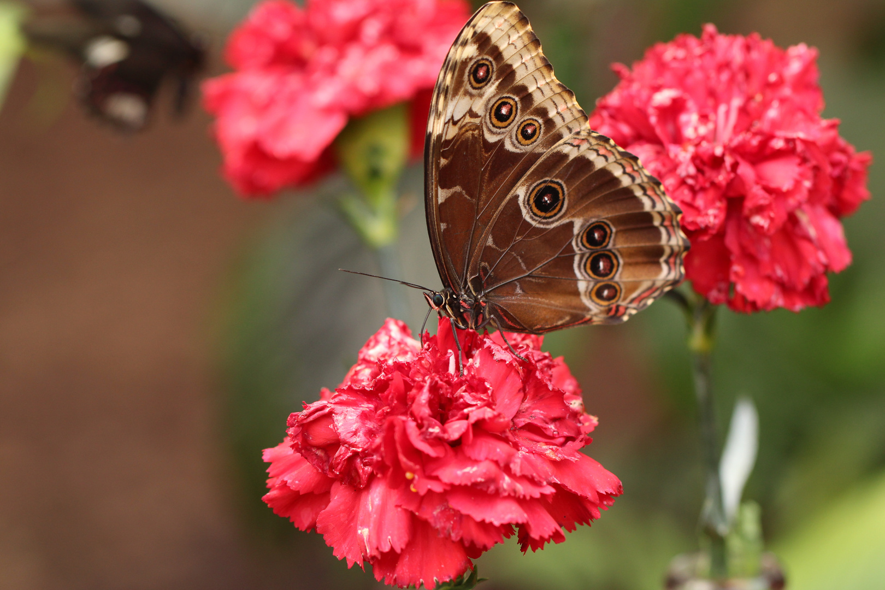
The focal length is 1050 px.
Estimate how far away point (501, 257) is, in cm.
24.7
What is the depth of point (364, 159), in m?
0.322
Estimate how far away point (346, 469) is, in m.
0.204
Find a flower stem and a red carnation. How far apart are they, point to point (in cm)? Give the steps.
Flower stem: pixel (708, 426), depth ≈ 24.8 cm
Red carnation: pixel (742, 163), depth ≈ 22.7 cm
Gap in the image plane ≈ 6.0 cm
Depth gap = 24.8 − 22.7 = 2.1 cm
Total distance = √(gap in the image plane² + depth gap²) = √(6.0² + 2.1²) = 6.4 cm
